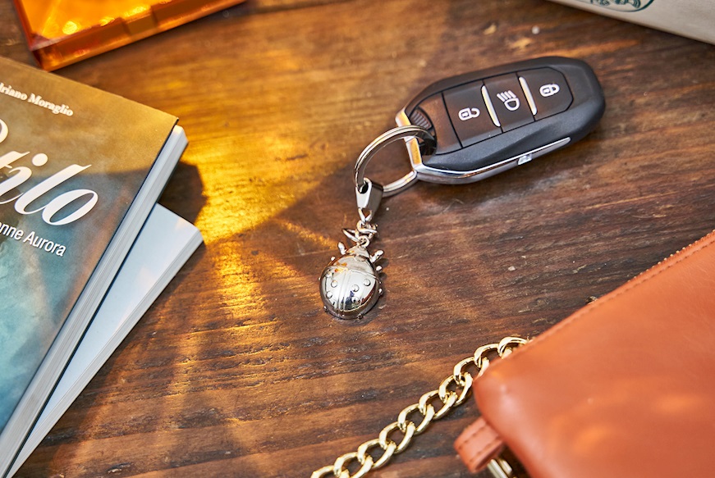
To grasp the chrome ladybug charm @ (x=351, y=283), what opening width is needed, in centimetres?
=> 2.2 cm
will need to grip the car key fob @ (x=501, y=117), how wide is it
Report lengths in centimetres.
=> 3.6 cm
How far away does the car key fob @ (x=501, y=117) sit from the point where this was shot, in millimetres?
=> 335 mm
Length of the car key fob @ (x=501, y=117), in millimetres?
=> 73 mm
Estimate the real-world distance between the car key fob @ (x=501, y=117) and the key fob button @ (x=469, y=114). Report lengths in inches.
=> 0.5 in
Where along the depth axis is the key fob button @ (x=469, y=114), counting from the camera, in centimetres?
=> 33.7 cm
